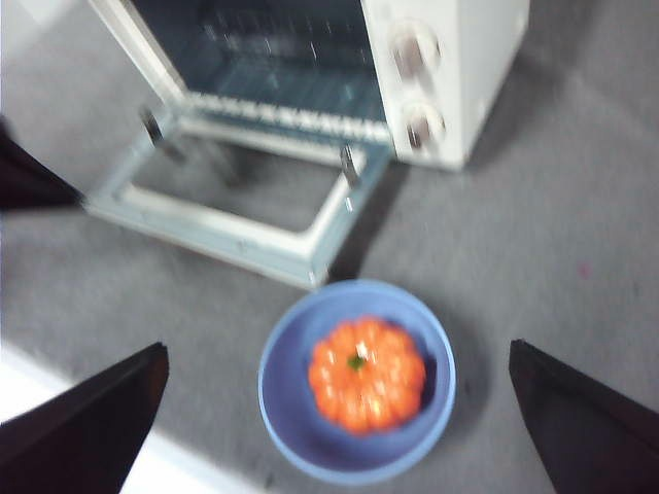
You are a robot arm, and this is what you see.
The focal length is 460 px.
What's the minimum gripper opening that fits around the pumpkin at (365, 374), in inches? 3.1 inches.
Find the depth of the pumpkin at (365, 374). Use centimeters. 31.1 centimeters.
